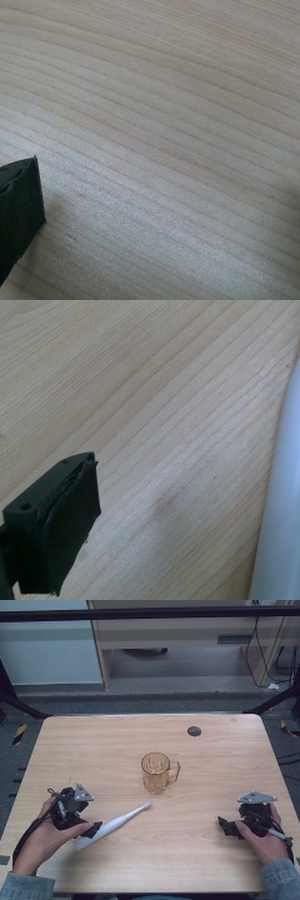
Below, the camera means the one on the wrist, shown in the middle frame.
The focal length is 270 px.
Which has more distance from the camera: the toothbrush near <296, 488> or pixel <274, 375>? I'd go with pixel <274, 375>.
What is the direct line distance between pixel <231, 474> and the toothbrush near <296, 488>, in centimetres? Roughly 3.6 cm in a straight line.
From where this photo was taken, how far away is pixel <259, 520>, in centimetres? About 13.8 cm from the camera.
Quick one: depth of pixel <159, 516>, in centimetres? Looks like 15.1 cm.
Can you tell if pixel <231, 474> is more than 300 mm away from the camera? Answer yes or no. no
